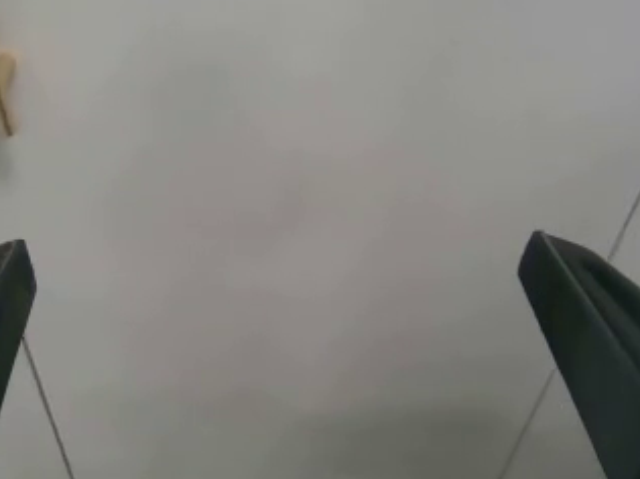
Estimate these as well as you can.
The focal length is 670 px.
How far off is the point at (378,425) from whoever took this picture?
It's 547 mm away.
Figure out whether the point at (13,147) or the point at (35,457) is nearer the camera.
That would be the point at (13,147).
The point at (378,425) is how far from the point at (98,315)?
Roughly 254 mm in a straight line.
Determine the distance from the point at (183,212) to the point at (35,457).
About 312 mm apart.
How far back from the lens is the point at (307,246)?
I'd say 403 mm.
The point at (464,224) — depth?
It's about 408 mm away.
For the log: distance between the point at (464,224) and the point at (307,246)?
roughly 94 mm
